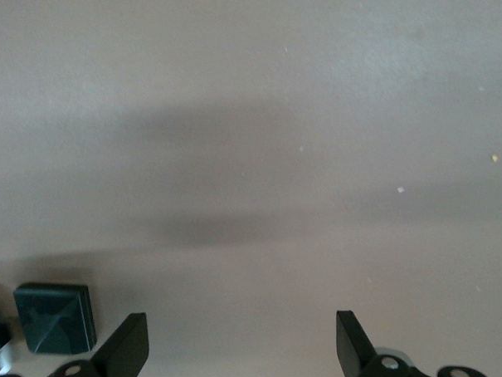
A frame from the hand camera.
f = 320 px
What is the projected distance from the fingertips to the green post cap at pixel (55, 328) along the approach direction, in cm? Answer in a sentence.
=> Along where the gripper points, the separation between its tips and the green post cap at pixel (55, 328) is 17.2 cm.
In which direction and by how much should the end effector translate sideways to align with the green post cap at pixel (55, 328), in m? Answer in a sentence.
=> The sideways correction needed to align the end effector with the green post cap at pixel (55, 328) is 0.213 m to the left.
